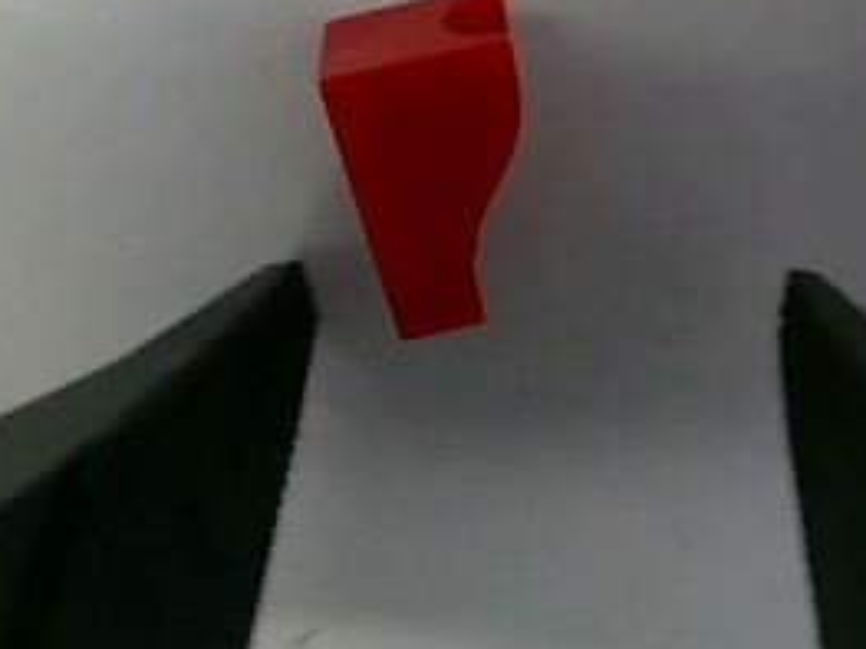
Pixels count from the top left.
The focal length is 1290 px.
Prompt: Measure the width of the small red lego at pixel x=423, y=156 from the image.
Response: 1.7 centimeters

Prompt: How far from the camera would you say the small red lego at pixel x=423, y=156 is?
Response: 12.8 centimeters

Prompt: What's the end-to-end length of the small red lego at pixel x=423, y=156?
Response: 3.5 centimeters

